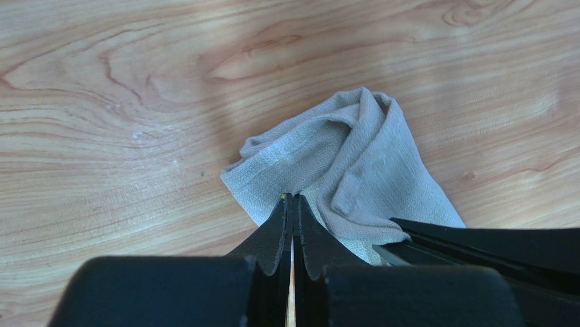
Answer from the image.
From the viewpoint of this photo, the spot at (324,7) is 14.6 cm away.
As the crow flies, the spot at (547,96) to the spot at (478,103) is 5.2 cm.
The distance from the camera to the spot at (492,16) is 16.5 cm.
